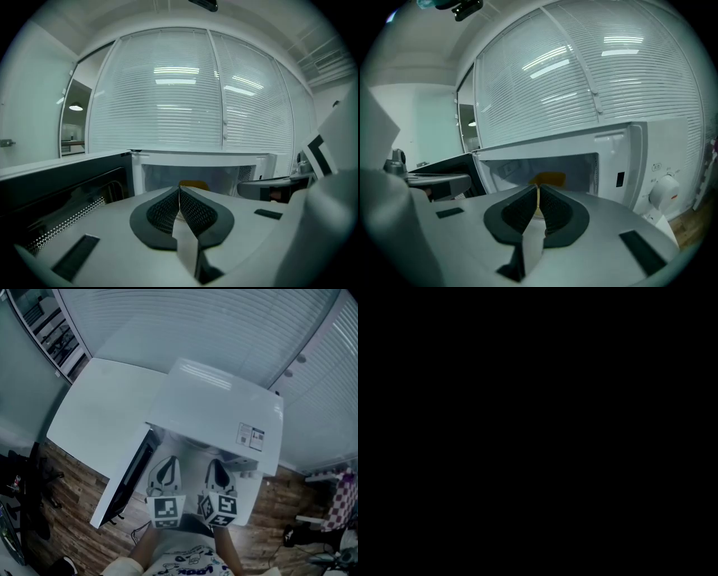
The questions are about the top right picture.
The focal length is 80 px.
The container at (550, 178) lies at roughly 30 cm from the camera.
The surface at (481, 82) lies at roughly 77 cm from the camera.
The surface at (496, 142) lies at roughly 76 cm from the camera.
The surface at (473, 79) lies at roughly 80 cm from the camera.
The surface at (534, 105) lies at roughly 52 cm from the camera.
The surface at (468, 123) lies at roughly 153 cm from the camera.
